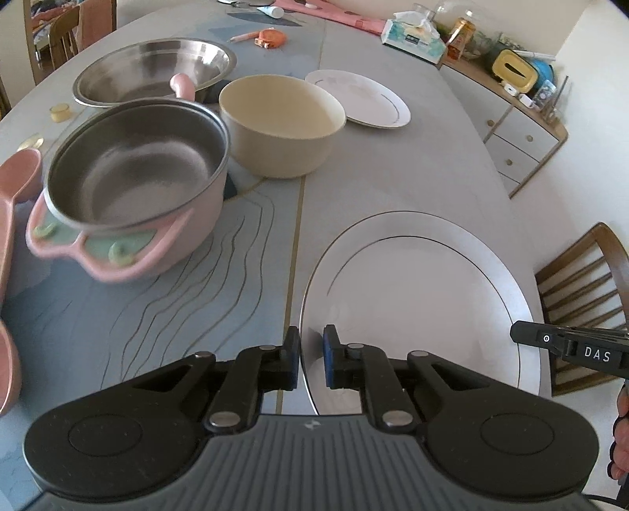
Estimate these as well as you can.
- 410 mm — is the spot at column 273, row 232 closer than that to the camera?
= yep
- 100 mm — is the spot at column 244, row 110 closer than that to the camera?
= nope
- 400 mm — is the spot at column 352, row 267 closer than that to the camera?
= yep
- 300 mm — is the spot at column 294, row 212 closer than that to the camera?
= yep
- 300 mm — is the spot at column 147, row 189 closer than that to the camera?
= yep
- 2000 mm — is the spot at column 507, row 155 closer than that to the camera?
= yep
